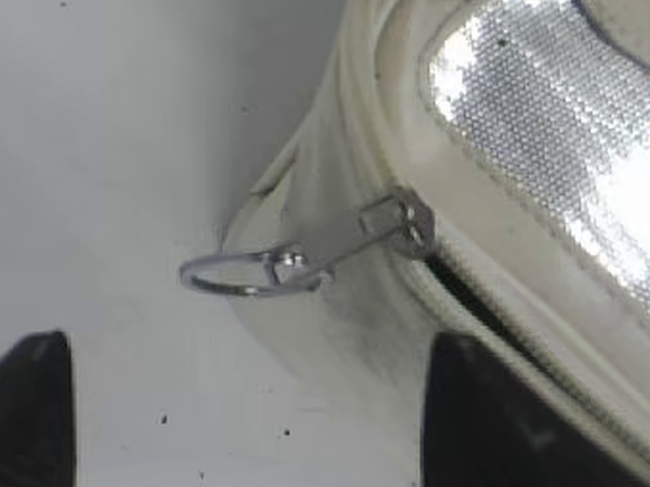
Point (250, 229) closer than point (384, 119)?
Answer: No.
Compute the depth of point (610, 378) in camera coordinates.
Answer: 165 millimeters.
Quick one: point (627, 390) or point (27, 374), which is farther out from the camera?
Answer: Point (627, 390) is further.
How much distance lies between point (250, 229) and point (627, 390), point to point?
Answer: 148 millimeters
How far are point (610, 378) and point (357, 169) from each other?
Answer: Roughly 53 millimeters.
